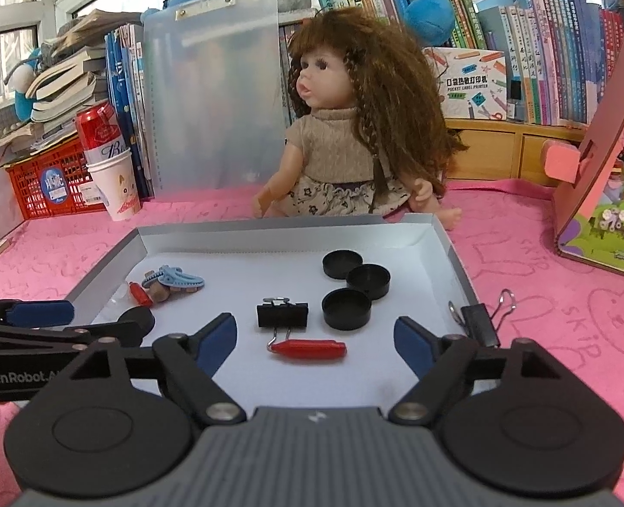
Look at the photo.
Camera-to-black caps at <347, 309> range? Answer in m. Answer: 0.217
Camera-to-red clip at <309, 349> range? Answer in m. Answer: 0.187
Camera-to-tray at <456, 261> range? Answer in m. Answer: 0.212
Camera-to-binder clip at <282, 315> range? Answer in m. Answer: 0.212
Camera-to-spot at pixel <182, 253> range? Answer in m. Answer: 0.312
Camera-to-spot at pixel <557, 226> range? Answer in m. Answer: 0.246
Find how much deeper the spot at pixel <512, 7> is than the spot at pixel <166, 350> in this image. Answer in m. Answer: 0.191
